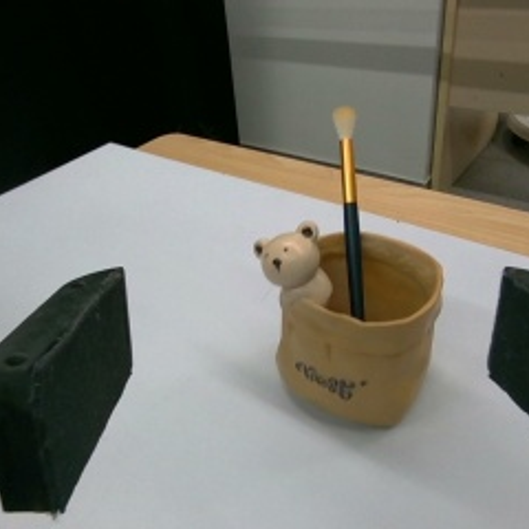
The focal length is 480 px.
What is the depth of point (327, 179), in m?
0.515
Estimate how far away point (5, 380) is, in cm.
6.3
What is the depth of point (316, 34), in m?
1.463
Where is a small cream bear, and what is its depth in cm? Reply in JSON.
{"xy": [289, 254], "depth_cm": 21.1}
